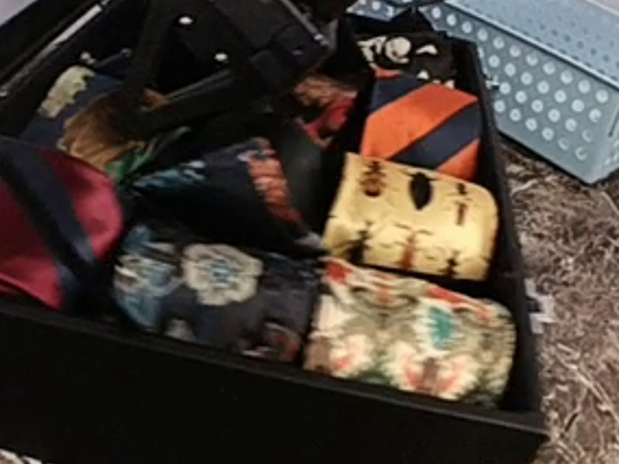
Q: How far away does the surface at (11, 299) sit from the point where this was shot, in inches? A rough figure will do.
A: 9in.
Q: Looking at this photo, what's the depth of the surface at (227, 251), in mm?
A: 258mm.
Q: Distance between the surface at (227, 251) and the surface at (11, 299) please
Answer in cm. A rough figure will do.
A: 8cm.
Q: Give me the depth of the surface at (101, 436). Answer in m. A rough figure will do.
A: 0.24m.
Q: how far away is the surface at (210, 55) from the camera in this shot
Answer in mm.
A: 298mm.
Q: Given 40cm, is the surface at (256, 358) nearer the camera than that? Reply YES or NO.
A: YES.
